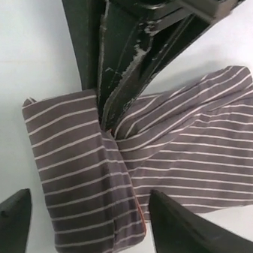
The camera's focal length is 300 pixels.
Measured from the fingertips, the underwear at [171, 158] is 8.8 cm away.
